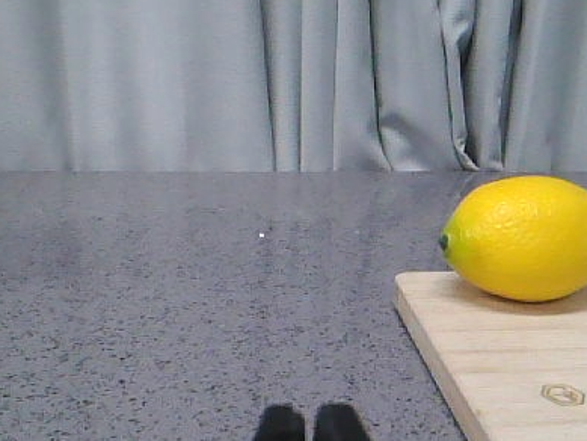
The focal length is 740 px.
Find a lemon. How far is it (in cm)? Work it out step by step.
Position in the image: (525, 237)
Edge pixels: (526, 175), (526, 301)
Apparent size = 301 - 175 = 126 px
True size ~ 6.3 cm
Distance = focal length * true size / apparent size = 740 * 6.3 / 126 = 37.0 cm
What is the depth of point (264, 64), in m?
0.714
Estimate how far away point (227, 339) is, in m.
0.383
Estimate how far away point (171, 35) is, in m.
0.687
